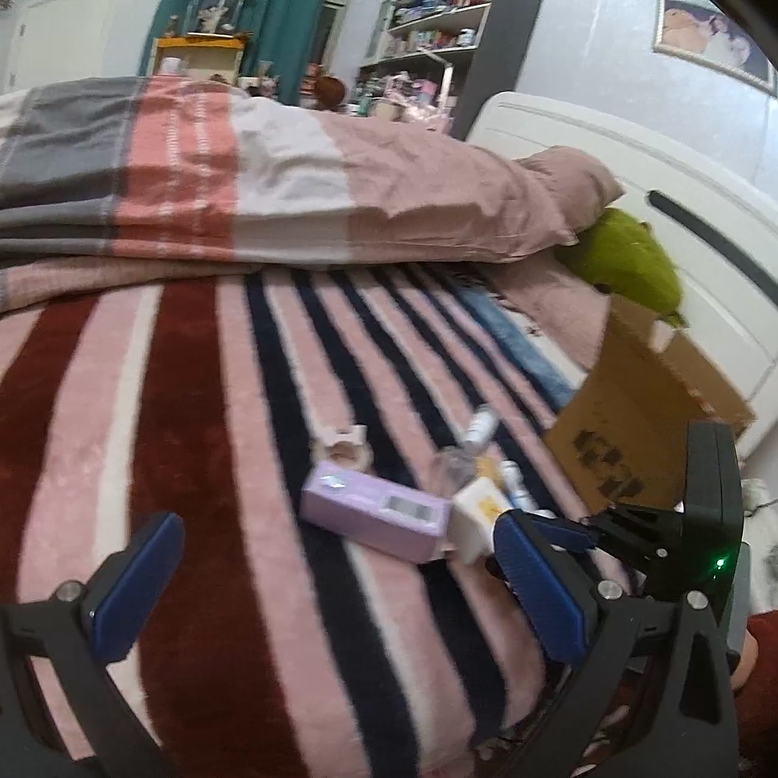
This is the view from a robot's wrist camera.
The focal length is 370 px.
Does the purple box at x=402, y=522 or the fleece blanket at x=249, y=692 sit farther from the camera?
the purple box
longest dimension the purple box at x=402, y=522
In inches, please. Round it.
Probably 3 in.
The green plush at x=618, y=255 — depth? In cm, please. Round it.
58 cm or so.
